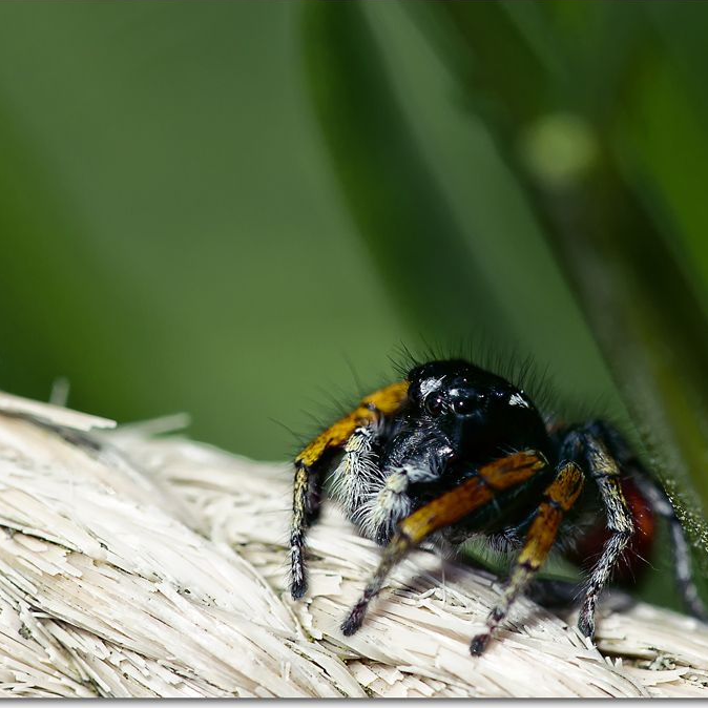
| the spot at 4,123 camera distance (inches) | 2.2 |
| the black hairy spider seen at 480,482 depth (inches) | 1.5 |
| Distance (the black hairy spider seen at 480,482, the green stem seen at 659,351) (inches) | 0.2 |
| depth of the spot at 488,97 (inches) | 1.6 |
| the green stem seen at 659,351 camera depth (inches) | 1.5 |
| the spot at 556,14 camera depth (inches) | 1.7 |
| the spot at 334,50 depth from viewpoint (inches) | 1.7 |
